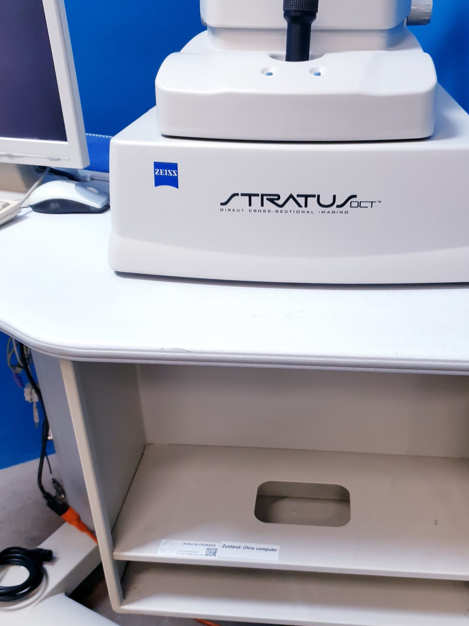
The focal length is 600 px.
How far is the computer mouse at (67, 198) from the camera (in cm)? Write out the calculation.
Edge pixels: (27, 198), (109, 198)
Actual size ~ 13.0 cm
Size in the image = 109 - 27 = 82 px
Depth = focal length * actual size / size in the image = 600 * 13.0 / 82 = 95.1 cm
